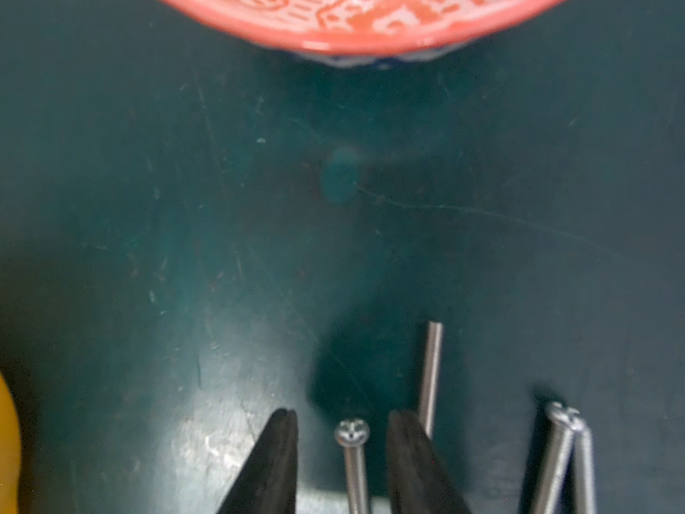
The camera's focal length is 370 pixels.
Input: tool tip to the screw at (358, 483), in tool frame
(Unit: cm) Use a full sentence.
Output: The TCP reaches the screw at (358, 483) after a tool-frame translation of 0.7 cm to the right, 2.0 cm down and 0.1 cm forward.
